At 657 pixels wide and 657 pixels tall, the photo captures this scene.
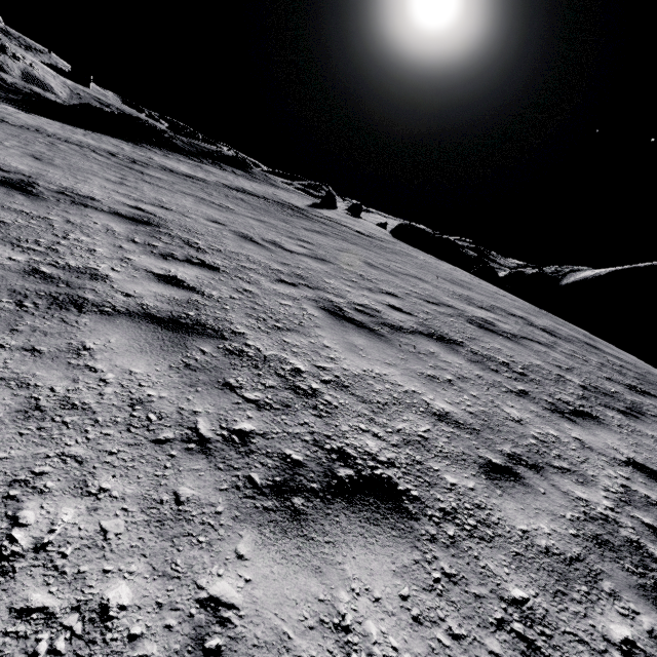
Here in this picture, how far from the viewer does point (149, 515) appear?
1.47m

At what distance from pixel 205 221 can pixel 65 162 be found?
4681 millimetres

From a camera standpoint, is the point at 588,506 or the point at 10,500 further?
the point at 588,506

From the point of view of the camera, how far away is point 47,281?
9.85 ft

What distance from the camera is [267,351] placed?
10.5 feet

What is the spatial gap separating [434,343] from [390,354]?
4.55 ft

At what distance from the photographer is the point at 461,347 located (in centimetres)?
552

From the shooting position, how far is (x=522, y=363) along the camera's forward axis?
5797mm

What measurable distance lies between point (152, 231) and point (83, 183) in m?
3.42

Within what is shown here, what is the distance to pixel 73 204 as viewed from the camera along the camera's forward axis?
5.57 m

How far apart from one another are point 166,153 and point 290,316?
28.8m

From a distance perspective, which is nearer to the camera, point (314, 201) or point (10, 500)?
point (10, 500)

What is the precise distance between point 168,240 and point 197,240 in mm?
705

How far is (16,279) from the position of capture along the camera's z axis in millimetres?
2859

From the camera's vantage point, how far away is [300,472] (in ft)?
6.48

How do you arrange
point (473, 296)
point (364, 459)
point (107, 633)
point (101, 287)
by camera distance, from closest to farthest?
1. point (107, 633)
2. point (364, 459)
3. point (101, 287)
4. point (473, 296)

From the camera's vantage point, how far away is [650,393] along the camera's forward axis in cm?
706

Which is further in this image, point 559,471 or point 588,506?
point 559,471

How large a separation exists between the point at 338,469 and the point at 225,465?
2.31 feet

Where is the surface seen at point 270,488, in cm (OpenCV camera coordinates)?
(-32, 88, 181)

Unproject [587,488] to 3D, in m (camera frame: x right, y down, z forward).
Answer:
(2.29, 1.41, 2.90)

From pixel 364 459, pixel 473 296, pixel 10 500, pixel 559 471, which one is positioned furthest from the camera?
pixel 473 296

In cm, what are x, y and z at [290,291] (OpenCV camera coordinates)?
(-62, -60, 525)
